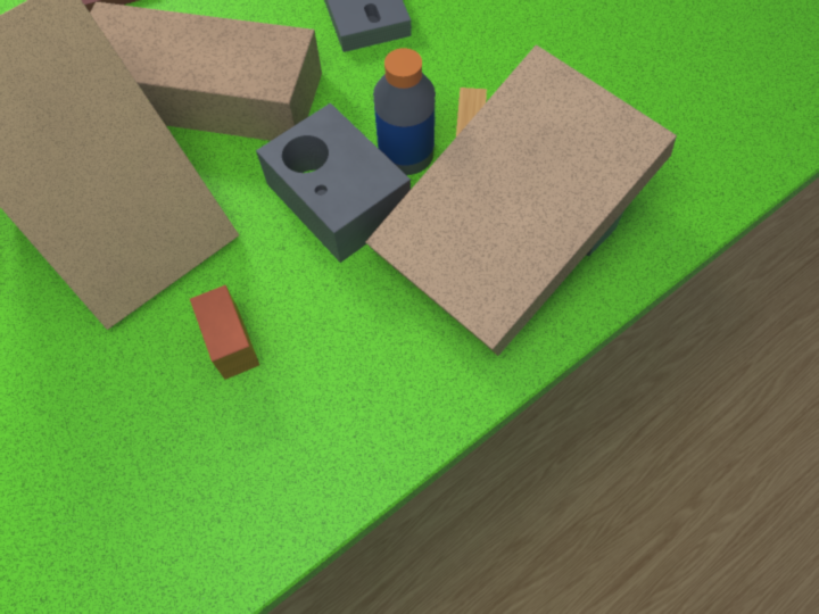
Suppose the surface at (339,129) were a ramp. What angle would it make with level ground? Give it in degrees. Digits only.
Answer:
0
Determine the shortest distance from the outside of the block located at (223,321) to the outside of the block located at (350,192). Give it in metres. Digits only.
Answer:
0.09
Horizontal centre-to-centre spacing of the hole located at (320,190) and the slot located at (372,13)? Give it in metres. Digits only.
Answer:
0.24
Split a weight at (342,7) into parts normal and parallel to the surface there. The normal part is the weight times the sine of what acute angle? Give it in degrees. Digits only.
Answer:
90
